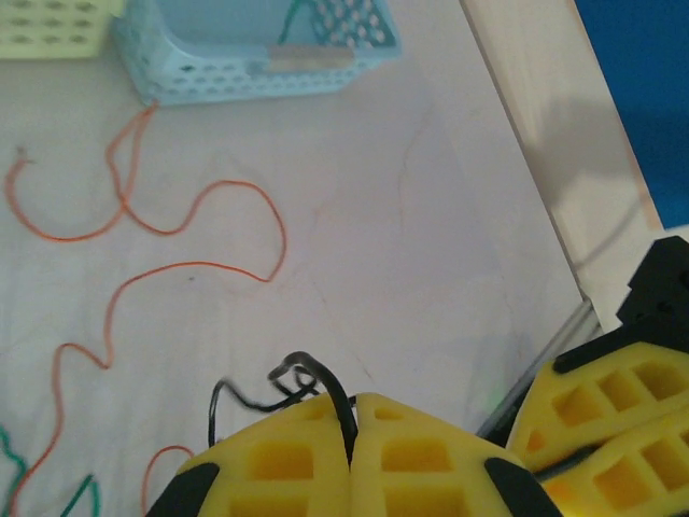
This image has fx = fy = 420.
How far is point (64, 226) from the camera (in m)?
0.248
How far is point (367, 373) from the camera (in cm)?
36.0
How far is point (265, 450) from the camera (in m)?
0.071
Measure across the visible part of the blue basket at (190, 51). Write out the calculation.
Actual span ≈ 21.0 cm
Edge pixels: (121, 52), (399, 52)
Span in pixels = 399 − 121 = 278 px
